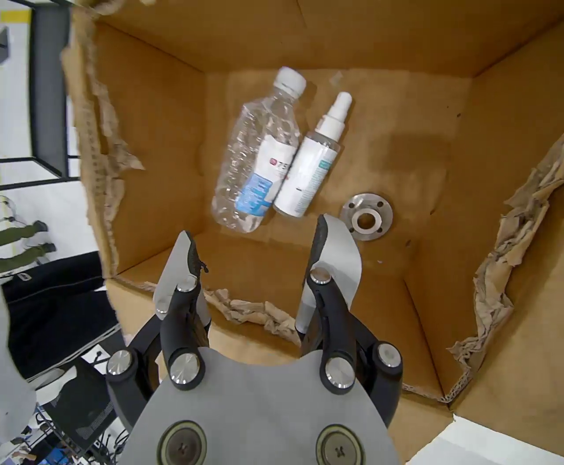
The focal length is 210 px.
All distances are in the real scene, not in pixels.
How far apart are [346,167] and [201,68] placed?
21.5 cm

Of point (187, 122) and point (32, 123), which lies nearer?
point (187, 122)

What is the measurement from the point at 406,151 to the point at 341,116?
0.080 metres

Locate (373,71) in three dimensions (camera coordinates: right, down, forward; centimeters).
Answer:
(11.2, -16.0, 20.1)

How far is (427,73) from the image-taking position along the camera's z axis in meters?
0.185

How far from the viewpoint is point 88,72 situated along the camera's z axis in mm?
165

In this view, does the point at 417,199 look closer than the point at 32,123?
Yes

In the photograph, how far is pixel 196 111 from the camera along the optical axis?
0.894ft

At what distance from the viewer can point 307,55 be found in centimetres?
19.4

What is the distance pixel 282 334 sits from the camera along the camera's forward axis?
17.3 centimetres

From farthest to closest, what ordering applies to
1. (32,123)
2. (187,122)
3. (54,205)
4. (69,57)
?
(54,205) → (32,123) → (187,122) → (69,57)

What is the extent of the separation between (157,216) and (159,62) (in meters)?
0.167

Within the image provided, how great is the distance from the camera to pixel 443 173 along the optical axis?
0.670 feet

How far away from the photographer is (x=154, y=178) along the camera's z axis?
9.52 inches

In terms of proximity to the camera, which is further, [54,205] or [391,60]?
[54,205]

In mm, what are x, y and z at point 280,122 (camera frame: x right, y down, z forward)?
(16, -113, 222)

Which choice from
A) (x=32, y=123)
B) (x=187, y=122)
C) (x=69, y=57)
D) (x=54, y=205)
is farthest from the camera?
(x=54, y=205)

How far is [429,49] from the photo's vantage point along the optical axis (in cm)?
14.8

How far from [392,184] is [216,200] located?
0.209m

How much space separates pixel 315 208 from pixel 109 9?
26.4cm

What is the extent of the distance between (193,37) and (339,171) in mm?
197

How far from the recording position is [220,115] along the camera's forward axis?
10.97 inches

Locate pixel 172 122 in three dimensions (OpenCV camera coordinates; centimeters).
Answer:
(-10.8, -12.4, 24.5)
